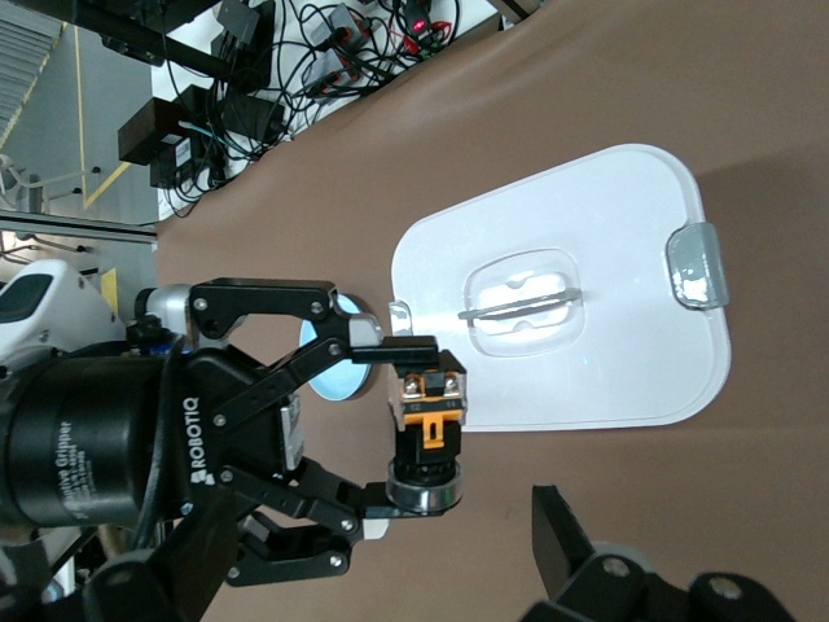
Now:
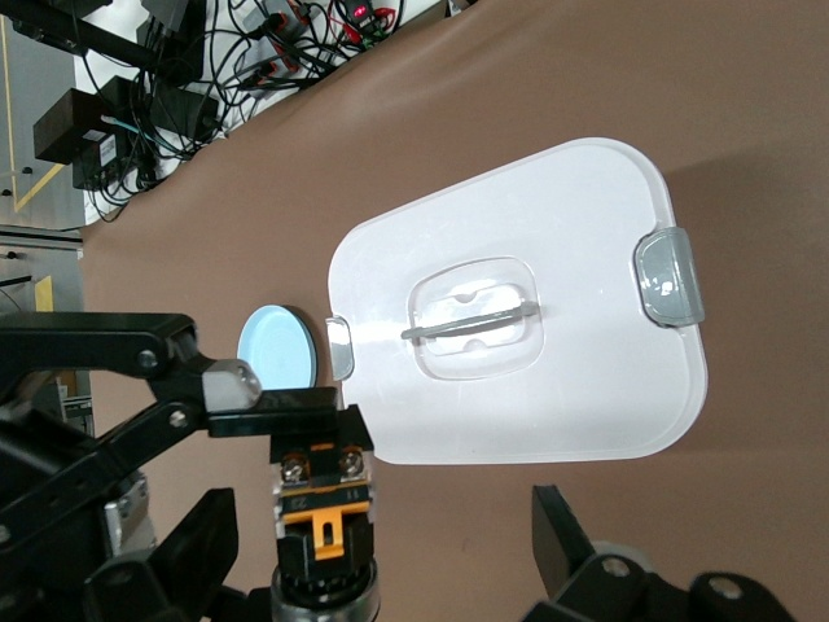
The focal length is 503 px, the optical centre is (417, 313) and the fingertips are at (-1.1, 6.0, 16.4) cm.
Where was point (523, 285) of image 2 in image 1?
[568, 273]
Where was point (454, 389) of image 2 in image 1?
[503, 365]
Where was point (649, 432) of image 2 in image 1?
[676, 402]
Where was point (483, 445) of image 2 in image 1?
[528, 414]
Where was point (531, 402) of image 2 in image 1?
[572, 376]
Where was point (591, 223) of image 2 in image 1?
[629, 219]
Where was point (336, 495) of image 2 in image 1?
[439, 404]
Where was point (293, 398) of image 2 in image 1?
[407, 339]
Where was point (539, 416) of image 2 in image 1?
[578, 388]
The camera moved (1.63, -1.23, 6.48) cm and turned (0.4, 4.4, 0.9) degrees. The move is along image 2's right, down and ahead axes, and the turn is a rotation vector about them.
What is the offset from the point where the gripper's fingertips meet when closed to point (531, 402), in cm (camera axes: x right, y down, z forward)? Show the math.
Match in image 1: (572, 376)
Lens distortion: small
Corrected for the turn = (572, 376) rotated by (-0.4, -4.4, -0.9) degrees = (532, 376)
Shift in y = 376 − 402 = -26 px
Pixels from centre = 376 − 313 = 63 px
Depth = (focal length × move down − pixels from centre × move ahead) / shift = (503 × (-1.23) − 63 × 6.48) / (-26) = (-618.69 − 408.24) / (-26) = -1026.93 / (-26) = 39.5 cm
Right of the camera = (x − centre x) × depth / focal length = (531 − 417) × 39.5 / 503 = 9.0 cm
Down from the camera = (y − centre y) × depth / focal length = (402 − 313) × 39.5 / 503 = 7.0 cm
From the fingertips = (right, down, depth) − fingertips = (9.0, 7.0, 39.5) − (-1.1, 6.0, 16.4) = (10.1, 1.0, 23.1) cm
Is that point where the fingertips would close? no
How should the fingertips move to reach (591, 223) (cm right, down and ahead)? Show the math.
Match in image 1: (629, 219)
Lens distortion: small
Corrected for the turn = (629, 219) rotated by (-0.4, -4.4, -0.9) degrees = (583, 222)
Shift in x = 583 − 591 = -8 px, too small to triangulate
Estimated depth ≈ 35.9 cm
Right of the camera = (x − centre x) × depth / focal length = (591 − 417) × 35.9 / 503 = 12.4 cm
Down from the camera = (y − centre y) × depth / focal length = (223 − 313) × 35.9 / 503 = -6.4 cm
From the fingertips = (right, down, depth) − fingertips = (12.4, -6.4, 35.9) − (-1.1, 6.0, 16.4) = (13.5, -12.4, 19.5) cm
Is that point where the fingertips would close? no
